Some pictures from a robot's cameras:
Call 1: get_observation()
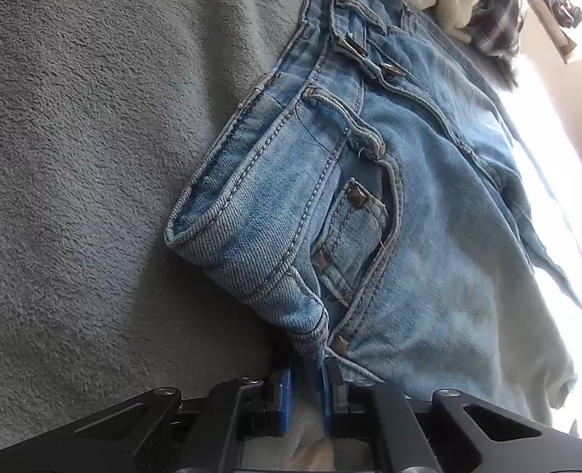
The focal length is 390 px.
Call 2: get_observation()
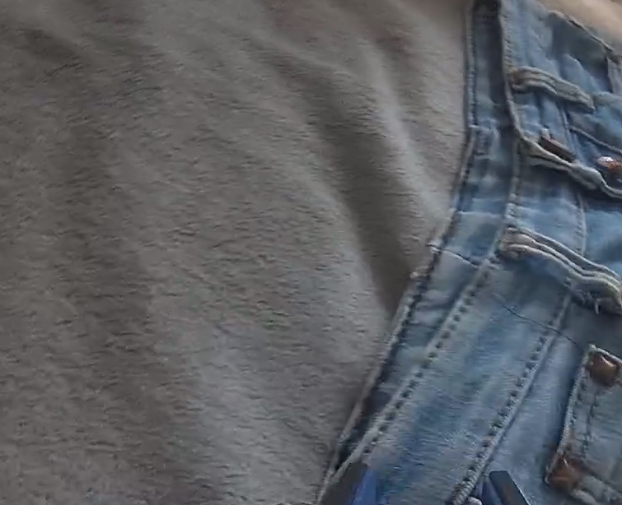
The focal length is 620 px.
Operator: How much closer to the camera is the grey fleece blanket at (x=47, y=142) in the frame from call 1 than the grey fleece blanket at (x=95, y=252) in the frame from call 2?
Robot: 7.3 cm
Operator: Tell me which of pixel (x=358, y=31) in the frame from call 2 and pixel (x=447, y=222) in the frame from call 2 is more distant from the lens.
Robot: pixel (x=358, y=31) in the frame from call 2
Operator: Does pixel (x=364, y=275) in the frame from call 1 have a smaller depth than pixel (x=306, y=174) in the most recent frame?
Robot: yes
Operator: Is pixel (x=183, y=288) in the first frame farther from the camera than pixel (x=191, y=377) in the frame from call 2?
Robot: no
